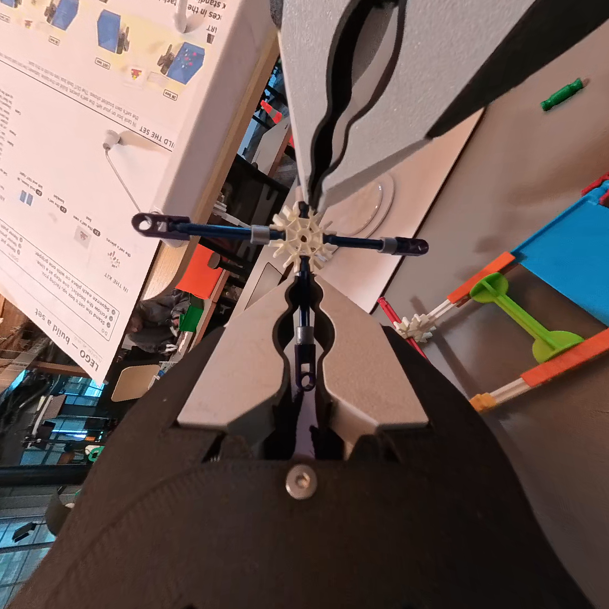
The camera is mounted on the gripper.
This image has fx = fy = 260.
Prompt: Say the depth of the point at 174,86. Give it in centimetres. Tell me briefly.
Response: Relative to the camera, the point at 174,86 sits at a depth of 18.0cm.

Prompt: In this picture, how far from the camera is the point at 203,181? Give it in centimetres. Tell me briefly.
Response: The z-distance from the camera to the point at 203,181 is 17.5cm.

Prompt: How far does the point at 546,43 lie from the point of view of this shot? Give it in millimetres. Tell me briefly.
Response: The z-distance from the camera to the point at 546,43 is 56mm.

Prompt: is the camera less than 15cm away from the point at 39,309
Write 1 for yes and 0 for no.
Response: 0

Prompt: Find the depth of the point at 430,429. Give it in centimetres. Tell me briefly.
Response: The point at 430,429 is at a depth of 6.2cm.

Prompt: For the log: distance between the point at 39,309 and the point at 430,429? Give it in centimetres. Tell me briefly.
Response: The straight-line distance between the point at 39,309 and the point at 430,429 is 33.7cm.

